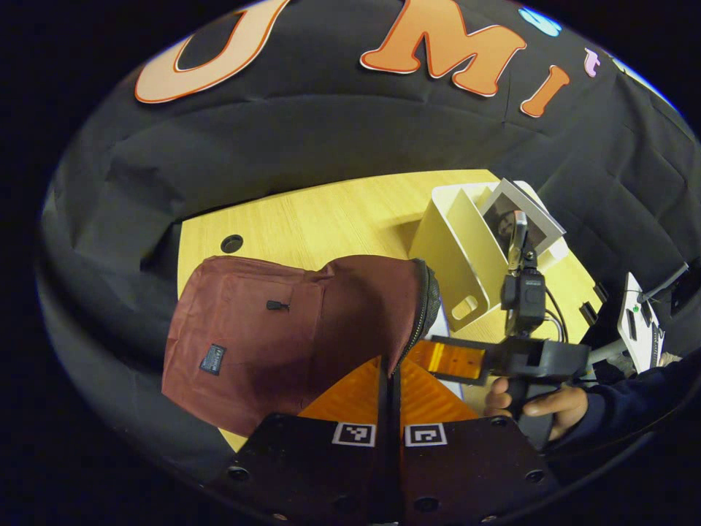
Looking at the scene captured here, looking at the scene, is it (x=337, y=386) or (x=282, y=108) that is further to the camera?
(x=282, y=108)

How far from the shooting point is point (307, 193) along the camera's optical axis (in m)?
0.613

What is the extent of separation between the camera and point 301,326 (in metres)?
0.321

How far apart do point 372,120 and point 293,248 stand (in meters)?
0.364

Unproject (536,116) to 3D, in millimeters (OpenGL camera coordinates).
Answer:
(573, 560, -428)

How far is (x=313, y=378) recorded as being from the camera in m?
0.278

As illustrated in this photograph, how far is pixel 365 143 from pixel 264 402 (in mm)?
599

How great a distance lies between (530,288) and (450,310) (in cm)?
23.8

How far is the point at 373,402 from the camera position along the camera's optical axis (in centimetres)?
8.6

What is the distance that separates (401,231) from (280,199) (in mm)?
337

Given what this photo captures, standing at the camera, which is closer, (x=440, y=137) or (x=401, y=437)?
(x=401, y=437)

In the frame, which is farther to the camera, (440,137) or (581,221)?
(581,221)

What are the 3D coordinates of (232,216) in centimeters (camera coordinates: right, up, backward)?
(-31.3, 13.6, -54.9)

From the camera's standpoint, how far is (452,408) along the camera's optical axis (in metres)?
0.075

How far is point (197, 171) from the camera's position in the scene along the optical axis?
38.9cm

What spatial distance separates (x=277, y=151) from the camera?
0.437 m

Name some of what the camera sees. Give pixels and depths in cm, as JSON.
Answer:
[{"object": "maroon schoolbag", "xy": [282, 329], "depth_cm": 31.6}]

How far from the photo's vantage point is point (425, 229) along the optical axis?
416mm
